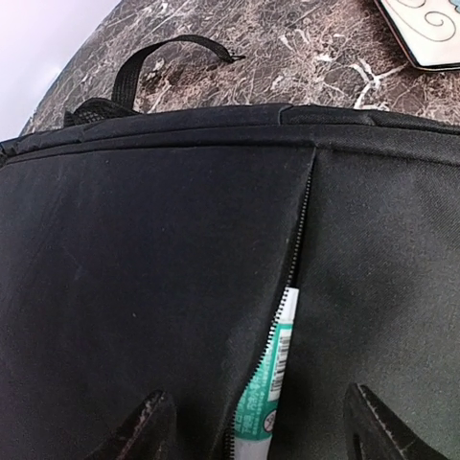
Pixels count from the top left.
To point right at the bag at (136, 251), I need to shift 5.1 centimetres left and 2.5 centimetres up.
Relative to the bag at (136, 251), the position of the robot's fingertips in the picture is lower.
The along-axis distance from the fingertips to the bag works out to 5.5 centimetres.
